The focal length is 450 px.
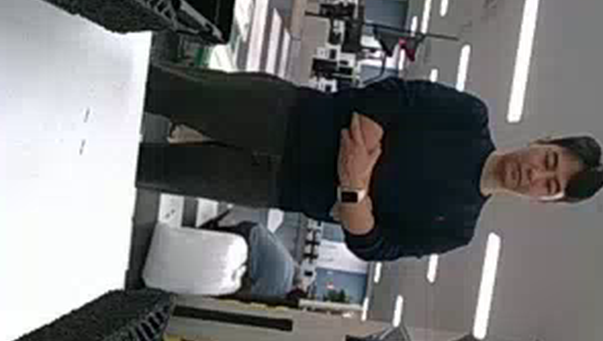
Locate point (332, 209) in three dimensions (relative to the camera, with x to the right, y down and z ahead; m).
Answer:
(0.085, 0.104, 1.191)

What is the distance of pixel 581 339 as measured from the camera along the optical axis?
2.68 meters

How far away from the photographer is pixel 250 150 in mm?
1172

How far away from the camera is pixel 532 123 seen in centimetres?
393.2

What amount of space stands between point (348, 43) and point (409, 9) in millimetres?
1370

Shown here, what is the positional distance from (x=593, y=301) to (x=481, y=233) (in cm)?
230.7

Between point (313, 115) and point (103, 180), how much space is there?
0.66m

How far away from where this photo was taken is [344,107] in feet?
3.80

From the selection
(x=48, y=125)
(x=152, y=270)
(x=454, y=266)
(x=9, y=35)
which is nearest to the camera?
(x=9, y=35)

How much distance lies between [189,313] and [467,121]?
2.08 m

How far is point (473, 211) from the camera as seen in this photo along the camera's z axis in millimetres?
1202

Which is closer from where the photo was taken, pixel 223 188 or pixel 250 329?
pixel 223 188

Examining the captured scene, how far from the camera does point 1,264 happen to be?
0.44 m

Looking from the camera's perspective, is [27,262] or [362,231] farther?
[362,231]

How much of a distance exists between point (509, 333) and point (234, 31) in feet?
11.05

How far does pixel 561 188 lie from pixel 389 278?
9348 mm

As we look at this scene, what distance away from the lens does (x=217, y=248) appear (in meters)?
2.65

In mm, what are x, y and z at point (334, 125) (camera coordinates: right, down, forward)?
(87, -117, 1146)

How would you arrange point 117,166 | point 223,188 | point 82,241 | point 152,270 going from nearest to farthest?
point 82,241
point 117,166
point 223,188
point 152,270

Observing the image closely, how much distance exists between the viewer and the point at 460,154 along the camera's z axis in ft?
3.73

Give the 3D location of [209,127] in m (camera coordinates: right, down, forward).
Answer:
(-0.237, -0.113, 1.187)

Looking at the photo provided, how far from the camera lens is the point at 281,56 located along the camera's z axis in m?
6.13
